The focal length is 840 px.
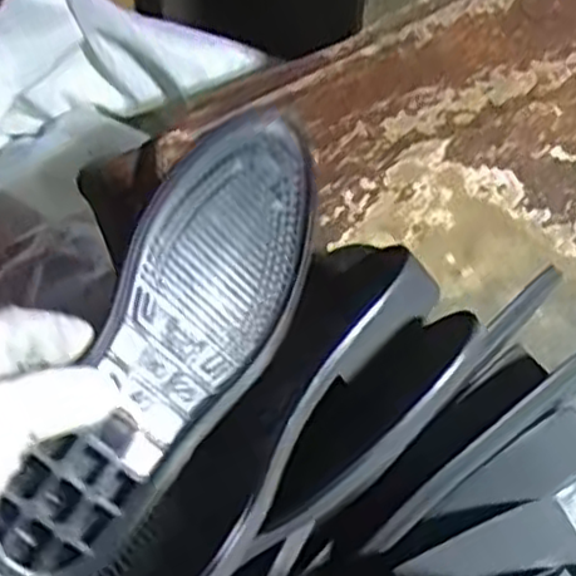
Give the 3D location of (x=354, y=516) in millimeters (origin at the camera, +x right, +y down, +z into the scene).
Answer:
(33, 113, 409)

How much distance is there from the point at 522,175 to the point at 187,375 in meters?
0.342

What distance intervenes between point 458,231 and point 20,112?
597 mm

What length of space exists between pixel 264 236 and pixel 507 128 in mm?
301

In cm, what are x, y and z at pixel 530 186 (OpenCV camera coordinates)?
(18.0, -7.4, 64.3)

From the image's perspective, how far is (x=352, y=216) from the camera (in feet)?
2.035

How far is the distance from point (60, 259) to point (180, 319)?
443 mm

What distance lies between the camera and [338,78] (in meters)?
0.721

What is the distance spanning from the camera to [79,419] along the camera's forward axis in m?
0.390

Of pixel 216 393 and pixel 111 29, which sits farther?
pixel 111 29

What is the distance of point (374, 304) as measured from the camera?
1.408 ft

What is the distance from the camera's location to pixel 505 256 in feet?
1.946

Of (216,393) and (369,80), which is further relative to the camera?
(369,80)

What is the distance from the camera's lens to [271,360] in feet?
1.453

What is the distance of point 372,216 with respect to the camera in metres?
0.620

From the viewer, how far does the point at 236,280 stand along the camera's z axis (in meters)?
0.450

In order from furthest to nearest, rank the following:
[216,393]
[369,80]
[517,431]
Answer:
1. [369,80]
2. [216,393]
3. [517,431]

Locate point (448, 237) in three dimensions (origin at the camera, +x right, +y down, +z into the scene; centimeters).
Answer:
(11.3, -3.5, 60.5)

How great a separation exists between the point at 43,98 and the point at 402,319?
2.263 ft

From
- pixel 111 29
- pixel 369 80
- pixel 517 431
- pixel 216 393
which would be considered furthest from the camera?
pixel 111 29

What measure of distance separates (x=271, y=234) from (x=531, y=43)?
15.84 inches

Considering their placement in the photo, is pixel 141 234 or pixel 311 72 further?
pixel 311 72

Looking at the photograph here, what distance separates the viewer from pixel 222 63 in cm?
100.0
